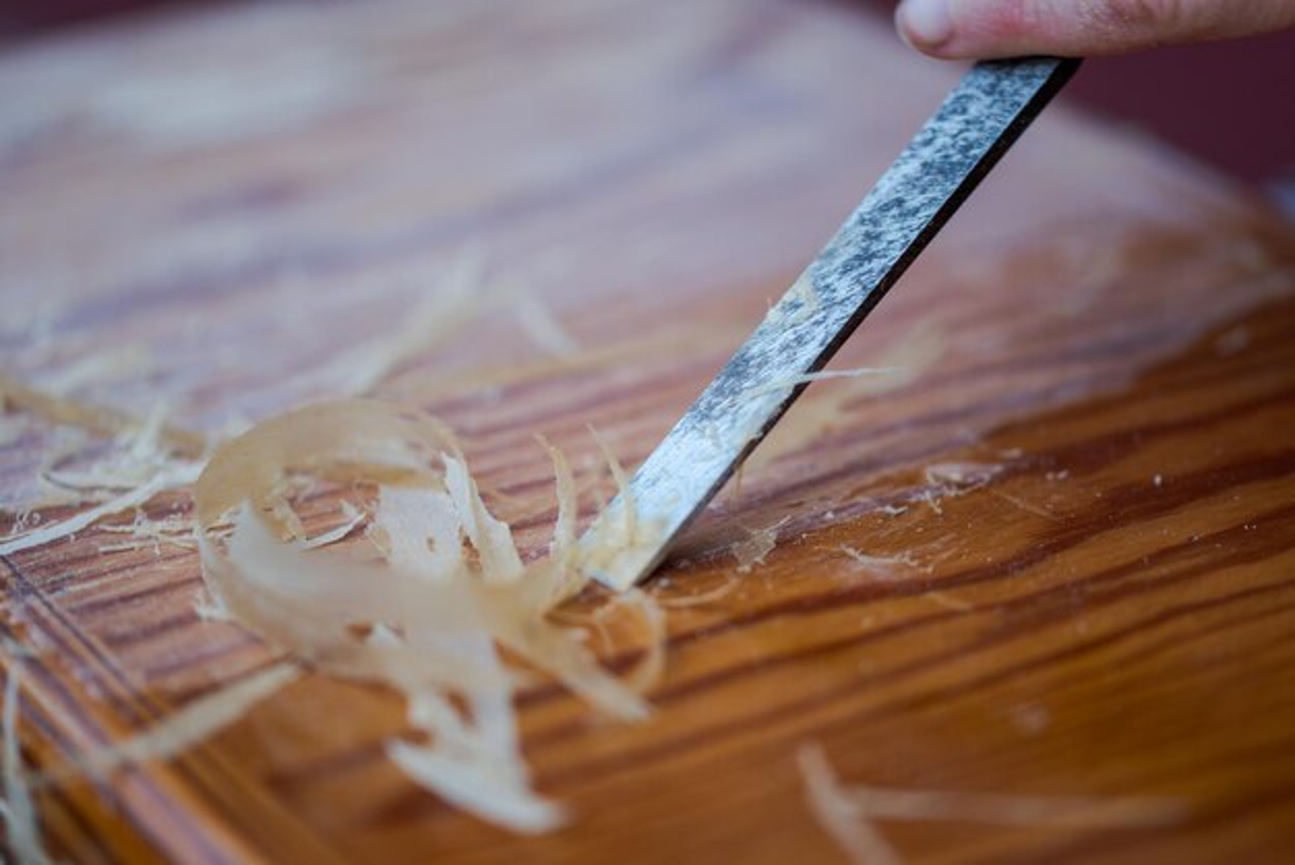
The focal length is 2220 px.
Prompt: What's the grasp width for the wood shaving at pixel (410, 594)?
A. 7 cm
B. 11 cm
C. 4 cm
Response: C.

Prompt: What's the distance between the metal blade at pixel (822, 311) and the wood shaving at pixel (410, 594)?
A. 19 cm
B. 8 cm
C. 12 cm
D. 5 cm
Response: B.

